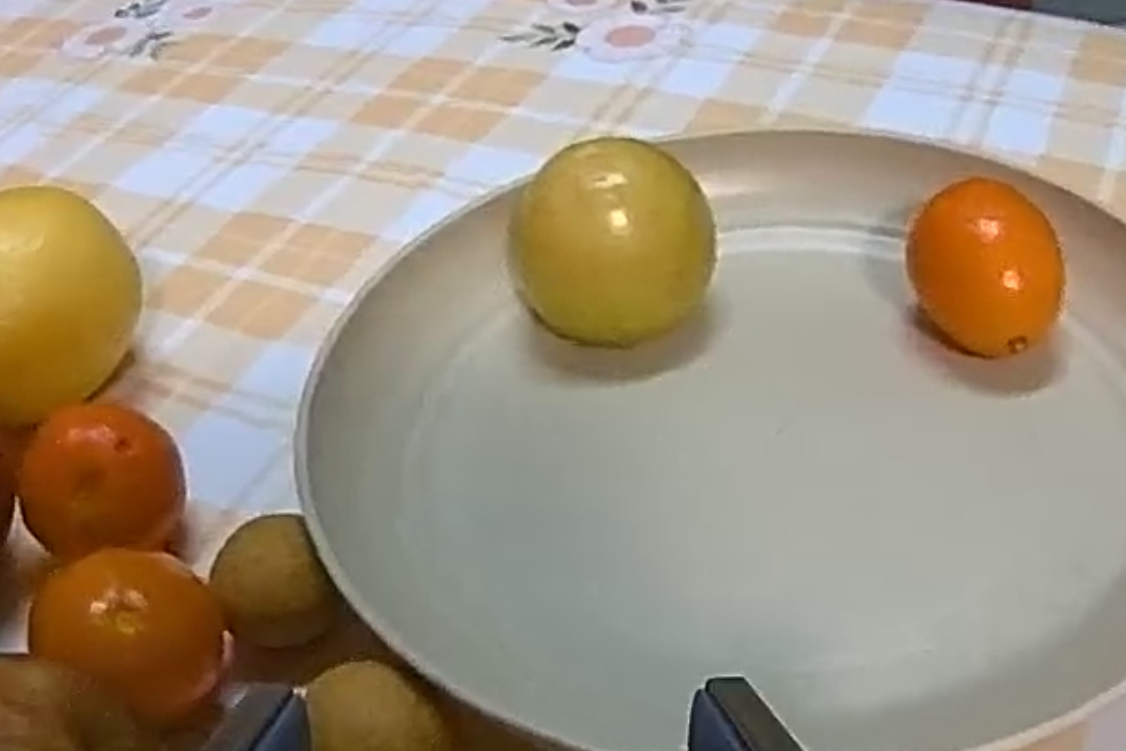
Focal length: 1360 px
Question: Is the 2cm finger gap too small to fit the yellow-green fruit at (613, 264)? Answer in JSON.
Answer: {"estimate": true}

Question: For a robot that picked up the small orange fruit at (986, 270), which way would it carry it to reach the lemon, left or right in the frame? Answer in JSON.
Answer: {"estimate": "left"}

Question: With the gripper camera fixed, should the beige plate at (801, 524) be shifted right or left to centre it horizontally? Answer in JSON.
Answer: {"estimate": "left"}

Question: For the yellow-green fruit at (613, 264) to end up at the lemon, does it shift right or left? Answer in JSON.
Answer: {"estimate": "left"}

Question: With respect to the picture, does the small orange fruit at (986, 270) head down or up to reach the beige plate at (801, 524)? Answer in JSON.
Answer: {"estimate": "down"}

